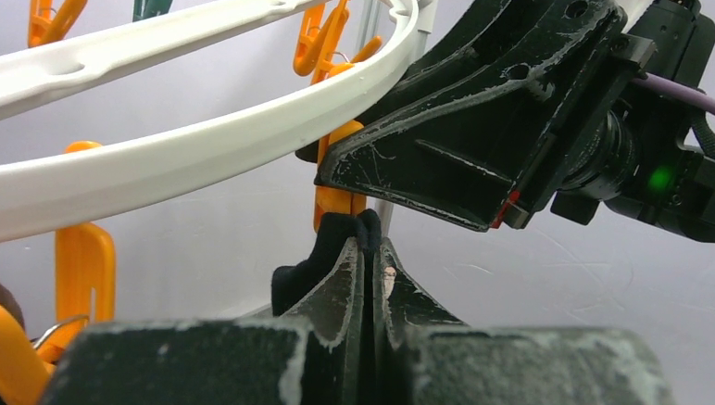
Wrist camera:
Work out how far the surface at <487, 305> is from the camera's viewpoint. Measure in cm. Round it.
Approximately 80 centimetres.
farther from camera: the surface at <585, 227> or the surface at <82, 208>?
The surface at <585, 227>.
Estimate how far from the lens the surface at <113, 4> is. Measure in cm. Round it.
Approximately 48 centimetres.
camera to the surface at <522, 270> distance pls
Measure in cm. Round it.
Approximately 76 centimetres.
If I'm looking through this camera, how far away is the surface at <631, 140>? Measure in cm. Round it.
Approximately 22 centimetres.
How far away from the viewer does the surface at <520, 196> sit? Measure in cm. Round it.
Approximately 17 centimetres.
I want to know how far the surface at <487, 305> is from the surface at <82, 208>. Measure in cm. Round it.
Approximately 81 centimetres.
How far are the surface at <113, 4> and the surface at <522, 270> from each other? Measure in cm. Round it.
Approximately 77 centimetres.
